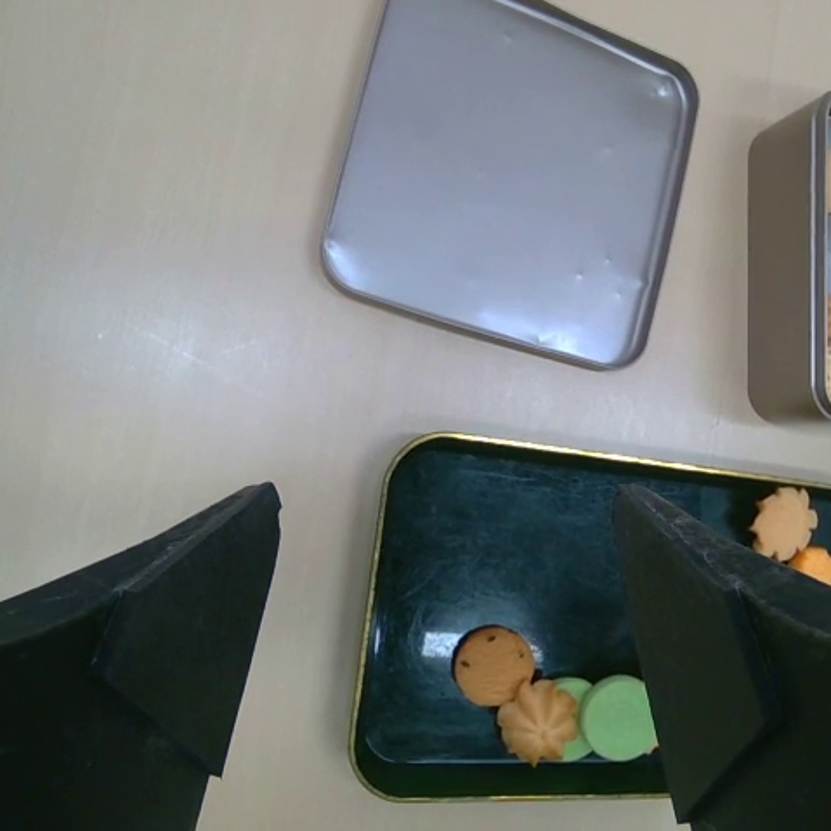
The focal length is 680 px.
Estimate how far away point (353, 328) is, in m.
0.344
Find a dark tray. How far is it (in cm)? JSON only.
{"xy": [495, 528], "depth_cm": 36.2}
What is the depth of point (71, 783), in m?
0.073
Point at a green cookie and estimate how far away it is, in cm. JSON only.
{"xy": [615, 713], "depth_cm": 35.8}
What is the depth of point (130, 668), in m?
0.085
